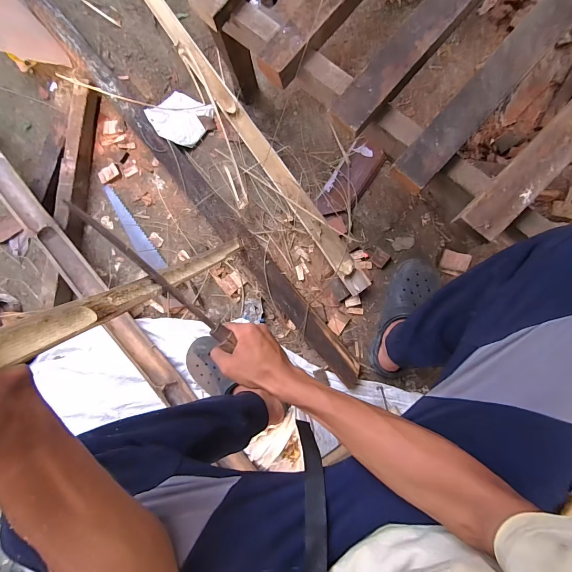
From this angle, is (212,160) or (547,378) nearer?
(547,378)

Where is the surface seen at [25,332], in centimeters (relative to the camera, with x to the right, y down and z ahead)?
(-20.0, 3.5, 24.1)

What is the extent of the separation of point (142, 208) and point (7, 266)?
0.45 m

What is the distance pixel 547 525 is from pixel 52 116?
1267 mm

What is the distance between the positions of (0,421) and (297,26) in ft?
2.09

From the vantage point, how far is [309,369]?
796 millimetres

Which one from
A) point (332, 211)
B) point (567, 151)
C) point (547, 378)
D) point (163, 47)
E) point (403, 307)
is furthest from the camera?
point (163, 47)

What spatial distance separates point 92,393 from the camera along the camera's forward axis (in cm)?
77.9

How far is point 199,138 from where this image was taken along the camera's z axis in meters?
0.85

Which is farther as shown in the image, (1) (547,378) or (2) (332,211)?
(2) (332,211)

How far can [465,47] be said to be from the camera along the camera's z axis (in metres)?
0.79

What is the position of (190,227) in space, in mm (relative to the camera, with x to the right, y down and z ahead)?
(-256, -157, 845)

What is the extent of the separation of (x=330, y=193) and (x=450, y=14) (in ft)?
1.26

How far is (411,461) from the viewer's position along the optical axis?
33.5 centimetres

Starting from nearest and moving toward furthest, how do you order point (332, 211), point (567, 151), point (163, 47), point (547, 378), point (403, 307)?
point (547, 378) < point (567, 151) < point (403, 307) < point (332, 211) < point (163, 47)

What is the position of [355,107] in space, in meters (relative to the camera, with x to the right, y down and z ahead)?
(0.108, -0.278, 0.499)

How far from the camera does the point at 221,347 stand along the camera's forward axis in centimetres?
42.8

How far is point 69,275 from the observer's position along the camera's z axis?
79.2 cm

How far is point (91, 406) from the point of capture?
77.0cm

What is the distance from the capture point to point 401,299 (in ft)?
2.37

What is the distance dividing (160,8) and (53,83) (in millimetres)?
380

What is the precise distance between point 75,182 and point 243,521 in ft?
2.92
